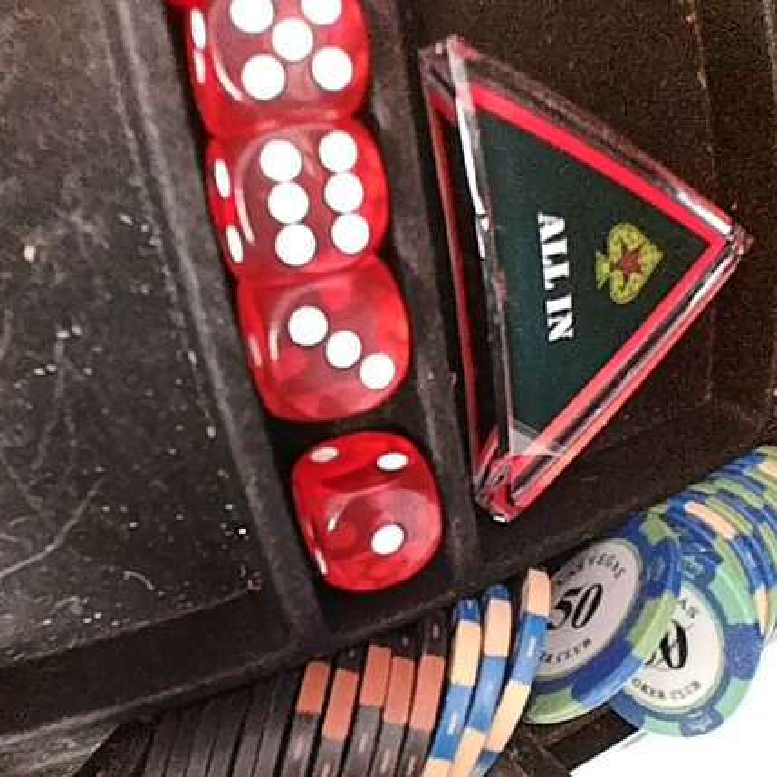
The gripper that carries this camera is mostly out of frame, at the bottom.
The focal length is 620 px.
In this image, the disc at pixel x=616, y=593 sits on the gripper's right.
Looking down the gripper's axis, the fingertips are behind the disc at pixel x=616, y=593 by 0.7 centimeters.
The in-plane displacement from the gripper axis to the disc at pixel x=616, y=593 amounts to 4.8 centimeters right and 2.6 centimeters up.
